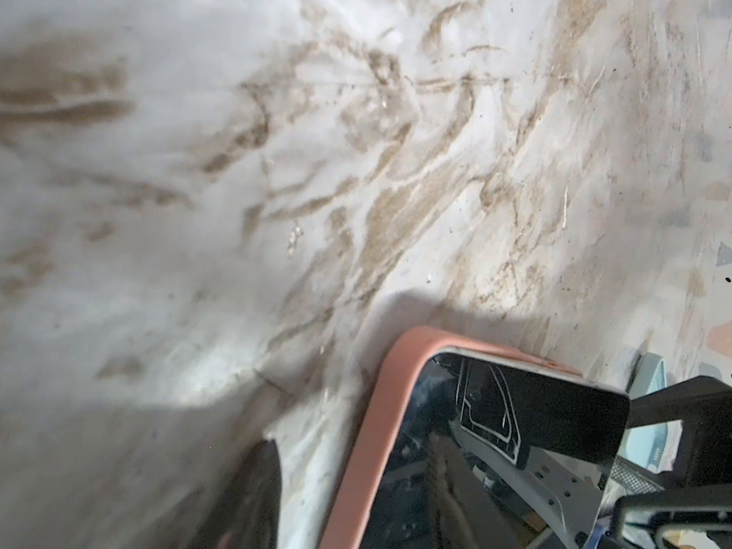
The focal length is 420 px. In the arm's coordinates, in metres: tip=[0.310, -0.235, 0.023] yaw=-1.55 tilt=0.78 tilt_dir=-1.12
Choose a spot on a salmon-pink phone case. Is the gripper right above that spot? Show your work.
Salmon-pink phone case: at (422, 340)
Where the gripper would land: (310, 437)
Gap right in the image ≈ 0.033 m
Gap up in the image ≈ 0.016 m
Image right, in the arm's axes = (cos(yaw), sin(yaw)) = (cos(-1.55), sin(-1.55)) = (0.021, -1.000)
Image up, in the arm's axes = (-sin(yaw), cos(yaw)) = (1.000, 0.021)
Move = gap right * image right + gap up * image up = 0.033 * (0.021, -1.000) + 0.016 * (1.000, 0.021) = (0.017, -0.033) m
Target = tip + move = (0.310, -0.235) + (0.017, -0.033) = (0.327, -0.268) m
Length of the move = sqrt(0.017^2 + (-0.033)^2) = 0.037 m
Lined up (within 0.02 m)? 0.037 >= 0.02, so no
